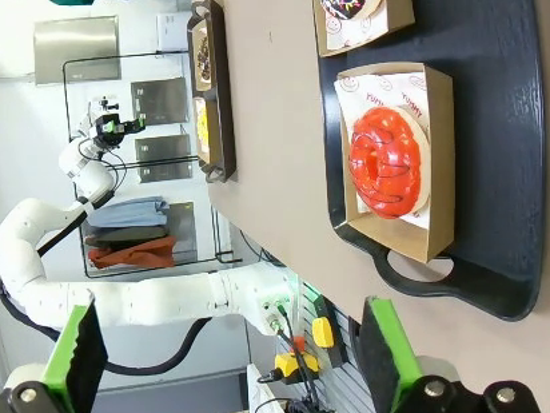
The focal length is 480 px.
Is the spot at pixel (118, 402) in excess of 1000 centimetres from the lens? nope
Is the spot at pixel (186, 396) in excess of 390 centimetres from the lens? yep
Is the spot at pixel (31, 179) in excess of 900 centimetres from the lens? nope
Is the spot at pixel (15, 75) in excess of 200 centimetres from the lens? yep
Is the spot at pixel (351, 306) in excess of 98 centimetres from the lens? nope
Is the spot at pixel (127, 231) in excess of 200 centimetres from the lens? yep
